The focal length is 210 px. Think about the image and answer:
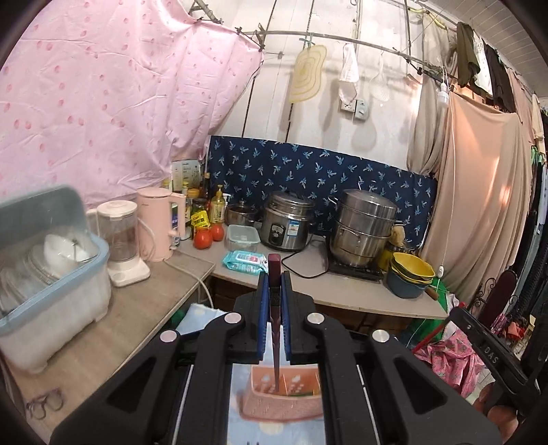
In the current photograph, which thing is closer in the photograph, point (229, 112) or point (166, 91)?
point (166, 91)

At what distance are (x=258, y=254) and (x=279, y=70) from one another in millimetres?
1154

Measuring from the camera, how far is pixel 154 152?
76.5 centimetres

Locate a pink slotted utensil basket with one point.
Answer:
(274, 407)

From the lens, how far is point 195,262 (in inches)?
28.76

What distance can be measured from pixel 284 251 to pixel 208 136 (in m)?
0.837

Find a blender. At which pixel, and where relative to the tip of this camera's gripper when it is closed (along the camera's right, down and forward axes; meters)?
(122, 236), offset (-0.449, 0.006, 0.372)

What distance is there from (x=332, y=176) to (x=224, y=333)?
1172mm

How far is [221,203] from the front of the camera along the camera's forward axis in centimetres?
113.1

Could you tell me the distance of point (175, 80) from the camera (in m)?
0.728

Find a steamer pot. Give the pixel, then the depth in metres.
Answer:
(362, 229), 0.840 metres

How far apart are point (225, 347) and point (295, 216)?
0.919 m

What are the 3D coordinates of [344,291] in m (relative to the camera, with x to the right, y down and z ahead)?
(0.277, 0.278, 0.776)

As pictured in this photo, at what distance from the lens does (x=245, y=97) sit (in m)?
1.198

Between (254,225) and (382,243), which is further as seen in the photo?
(254,225)

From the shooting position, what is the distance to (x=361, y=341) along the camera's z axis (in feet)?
0.215

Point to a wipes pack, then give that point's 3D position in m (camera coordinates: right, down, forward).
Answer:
(245, 262), at (-0.111, 0.152, 0.788)

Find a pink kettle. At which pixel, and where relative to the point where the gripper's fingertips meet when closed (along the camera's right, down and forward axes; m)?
(158, 223), offset (-0.390, -0.032, 0.500)

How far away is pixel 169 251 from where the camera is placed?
2.313 ft

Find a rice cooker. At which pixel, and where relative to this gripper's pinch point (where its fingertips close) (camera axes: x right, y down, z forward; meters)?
(287, 223), offset (0.062, -0.031, 0.835)

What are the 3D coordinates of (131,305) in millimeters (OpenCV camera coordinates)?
(-387, 226, 438)

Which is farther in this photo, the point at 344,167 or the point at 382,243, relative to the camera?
the point at 344,167

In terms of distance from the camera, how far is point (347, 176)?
44.43 inches
